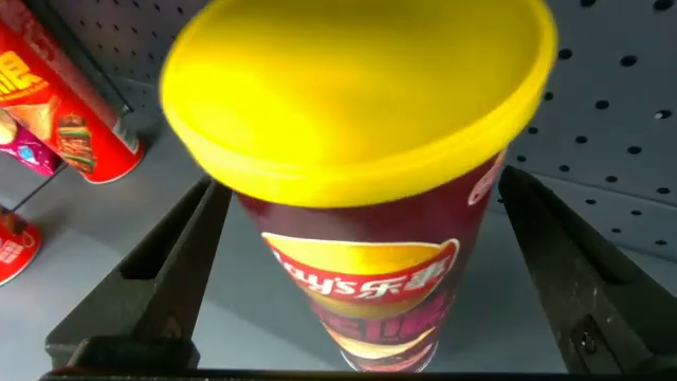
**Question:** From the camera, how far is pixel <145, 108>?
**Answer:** Roughly 15 inches

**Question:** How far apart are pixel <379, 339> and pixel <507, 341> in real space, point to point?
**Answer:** Roughly 6 inches

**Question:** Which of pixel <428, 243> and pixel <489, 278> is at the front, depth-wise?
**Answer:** Pixel <428, 243>

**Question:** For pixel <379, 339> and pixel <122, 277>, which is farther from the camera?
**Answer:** Pixel <379, 339>

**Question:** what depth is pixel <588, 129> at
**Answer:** Roughly 8 inches

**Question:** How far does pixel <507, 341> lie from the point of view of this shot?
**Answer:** Roughly 9 inches

